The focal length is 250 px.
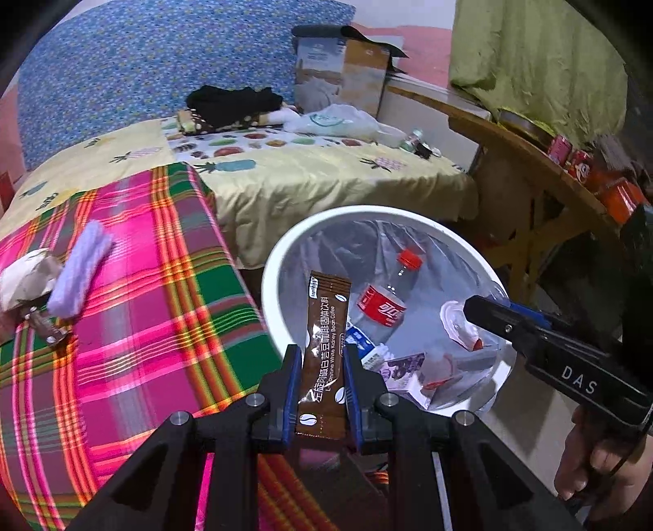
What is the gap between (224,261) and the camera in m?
0.217

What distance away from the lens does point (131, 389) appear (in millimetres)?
121

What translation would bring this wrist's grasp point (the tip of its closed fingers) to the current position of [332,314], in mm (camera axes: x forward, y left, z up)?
(6, -5, 20)

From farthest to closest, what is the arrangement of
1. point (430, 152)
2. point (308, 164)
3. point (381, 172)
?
point (430, 152) > point (381, 172) > point (308, 164)

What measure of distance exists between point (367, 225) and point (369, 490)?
0.872 feet

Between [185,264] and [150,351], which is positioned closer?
[150,351]

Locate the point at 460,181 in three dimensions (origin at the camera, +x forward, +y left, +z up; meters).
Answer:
(0.818, -0.537, 0.412)

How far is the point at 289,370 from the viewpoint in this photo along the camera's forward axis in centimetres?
9.7

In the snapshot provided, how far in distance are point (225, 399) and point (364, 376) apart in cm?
9.5

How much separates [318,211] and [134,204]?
418 mm

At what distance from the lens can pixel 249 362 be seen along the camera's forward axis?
15.7 cm

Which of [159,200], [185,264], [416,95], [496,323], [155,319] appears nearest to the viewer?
[496,323]

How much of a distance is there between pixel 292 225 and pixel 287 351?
49.9cm

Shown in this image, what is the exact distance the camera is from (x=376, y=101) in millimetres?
1039

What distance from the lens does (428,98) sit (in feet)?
1.086

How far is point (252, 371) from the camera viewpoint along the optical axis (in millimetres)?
154

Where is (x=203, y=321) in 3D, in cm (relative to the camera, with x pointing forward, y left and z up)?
(17.1, 8.9, -2.6)

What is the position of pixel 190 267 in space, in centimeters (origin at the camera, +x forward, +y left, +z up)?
(20.3, 11.9, 1.7)

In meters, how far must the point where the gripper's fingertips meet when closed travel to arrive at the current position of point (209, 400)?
0.079

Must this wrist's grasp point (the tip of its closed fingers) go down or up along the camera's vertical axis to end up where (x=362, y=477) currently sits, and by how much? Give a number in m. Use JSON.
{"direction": "down", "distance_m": 0.080}

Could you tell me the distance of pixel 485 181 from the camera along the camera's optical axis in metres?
0.857

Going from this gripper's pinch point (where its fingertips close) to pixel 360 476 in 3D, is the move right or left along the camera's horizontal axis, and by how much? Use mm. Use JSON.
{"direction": "right", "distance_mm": 22}

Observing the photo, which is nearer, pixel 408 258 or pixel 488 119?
pixel 408 258

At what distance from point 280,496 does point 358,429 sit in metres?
0.087

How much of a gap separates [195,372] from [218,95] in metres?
1.071

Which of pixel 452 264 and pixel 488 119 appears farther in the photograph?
pixel 488 119

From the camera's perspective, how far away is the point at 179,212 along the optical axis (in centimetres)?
25.5
